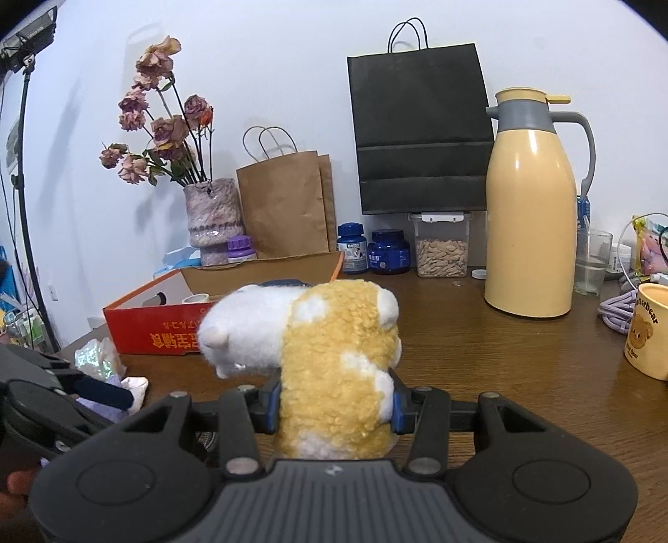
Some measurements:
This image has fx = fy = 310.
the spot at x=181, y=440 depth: 6.5 cm
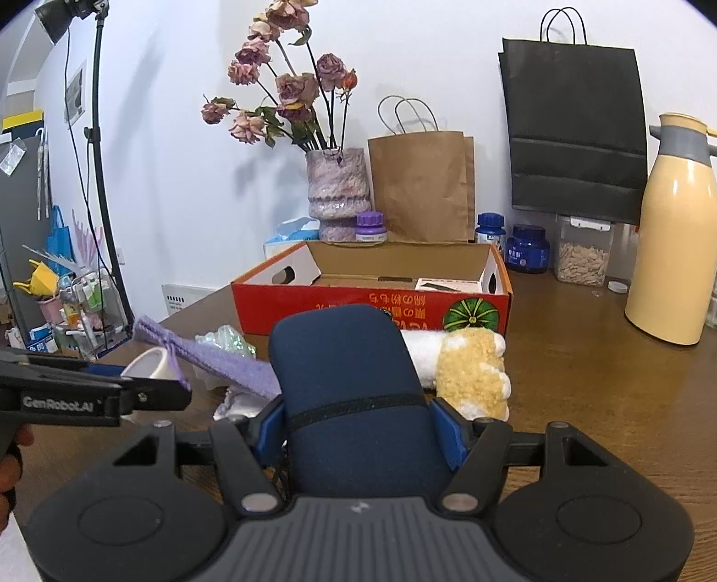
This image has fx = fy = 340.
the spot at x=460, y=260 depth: 54.2 cm
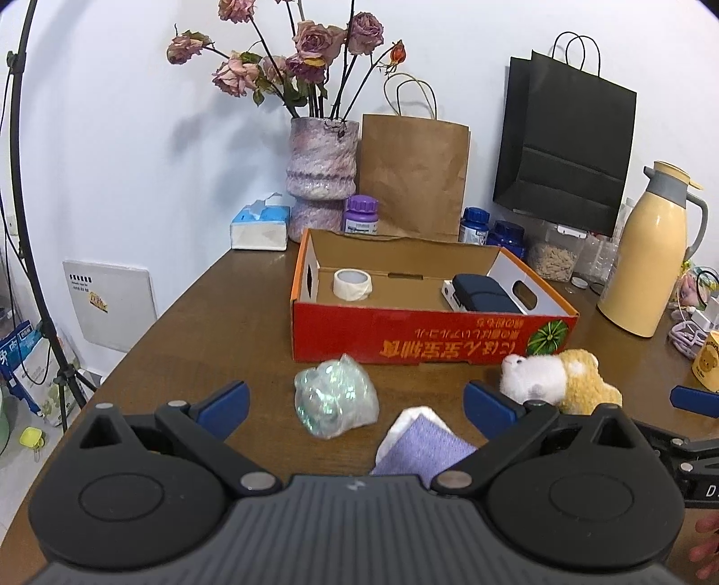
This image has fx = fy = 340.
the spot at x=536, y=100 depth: 47.0 cm
